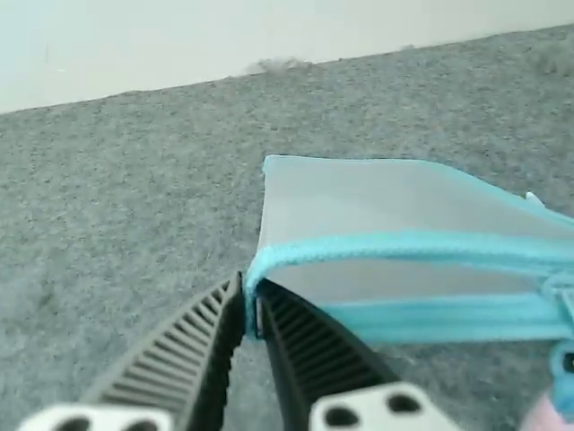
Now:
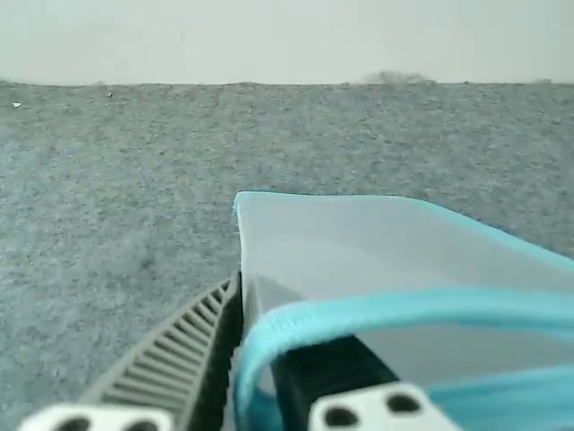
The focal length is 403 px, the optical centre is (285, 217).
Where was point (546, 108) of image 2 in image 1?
[413, 72]
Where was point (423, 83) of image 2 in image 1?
[301, 66]
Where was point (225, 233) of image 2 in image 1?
[125, 251]
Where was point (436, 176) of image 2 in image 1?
[321, 154]
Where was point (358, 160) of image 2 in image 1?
[248, 152]
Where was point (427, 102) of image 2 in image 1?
[307, 84]
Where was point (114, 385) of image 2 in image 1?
on the gripper
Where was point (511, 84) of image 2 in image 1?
[381, 55]
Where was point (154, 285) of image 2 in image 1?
[57, 319]
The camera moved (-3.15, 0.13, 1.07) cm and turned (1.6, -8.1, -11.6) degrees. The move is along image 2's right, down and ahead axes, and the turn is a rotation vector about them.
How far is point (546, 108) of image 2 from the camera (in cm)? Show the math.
Match in image 1: (413, 72)
Lens distortion: small
With the camera's turn undone = (413, 72) rotated by (-1.6, 8.1, 11.6) degrees = (505, 112)
Shift in x = 505 - 546 = -41 px
Pixels from centre = 505 - 285 = 220 px
Depth = (focal length * move right - pixels from centre * move ahead) / shift = (403 * (-3.15) - 220 * 1.07) / (-41) = (-1269.45 - 235.4) / (-41) = -1504.85 / (-41) = 36.7 cm
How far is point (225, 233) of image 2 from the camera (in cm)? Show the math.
Match in image 1: (125, 251)
Lens distortion: small
With the camera's turn undone = (125, 251) rotated by (-1.6, 8.1, 11.6) degrees = (183, 235)
Shift in x = 183 - 225 = -42 px
Pixels from centre = 183 - 285 = -102 px
Depth = (focal length * move right - pixels from centre * move ahead) / shift = (403 * (-3.15) - (-102) * 1.07) / (-42) = (-1269.45 - (-109.14)) / (-42) = -1160.31 / (-42) = 27.6 cm
